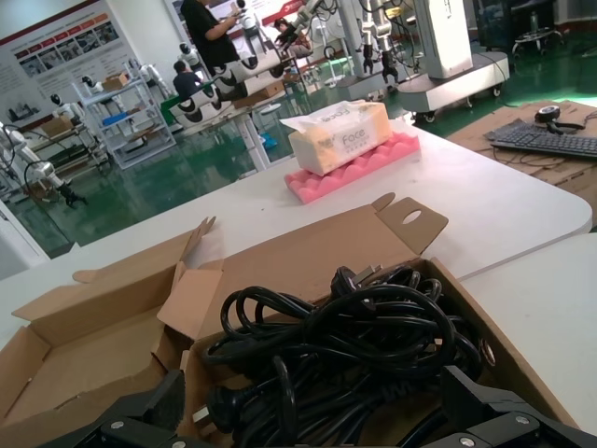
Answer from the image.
The width of the tissue pack is 6.7 inches.
The estimated depth of the tissue pack from the camera is 23.3 inches.
